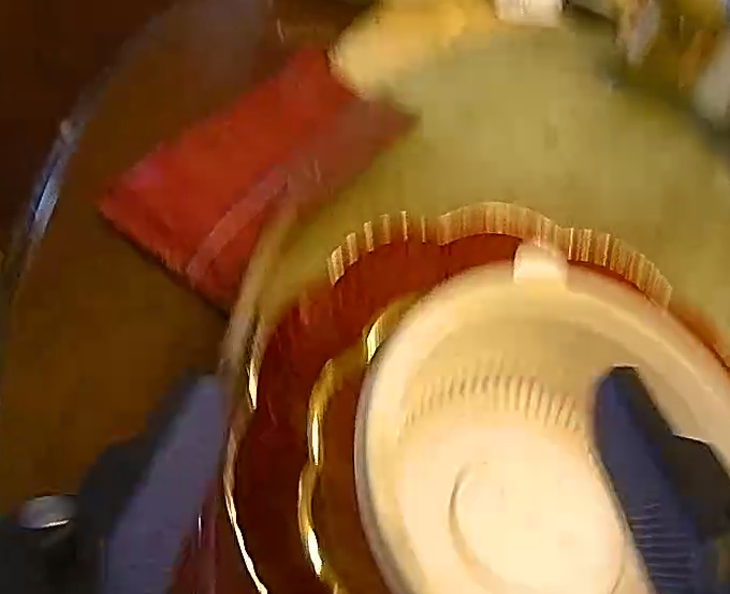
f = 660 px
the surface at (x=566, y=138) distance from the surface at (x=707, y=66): 179mm
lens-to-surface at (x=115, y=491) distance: 82mm
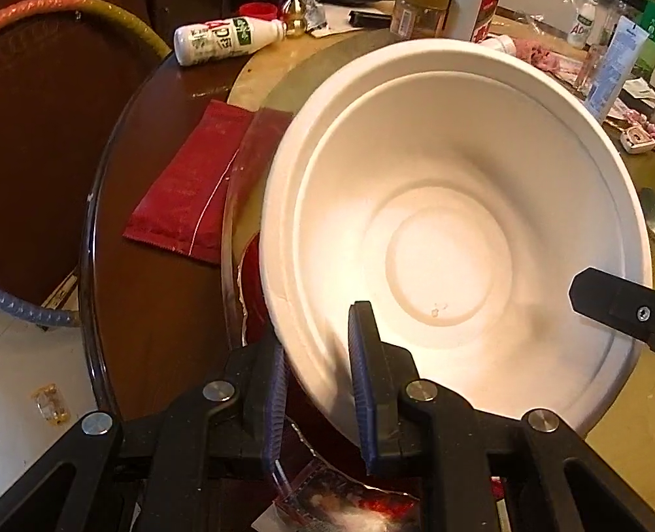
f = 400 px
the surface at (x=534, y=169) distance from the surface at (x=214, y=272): 212mm
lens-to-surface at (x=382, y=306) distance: 155mm
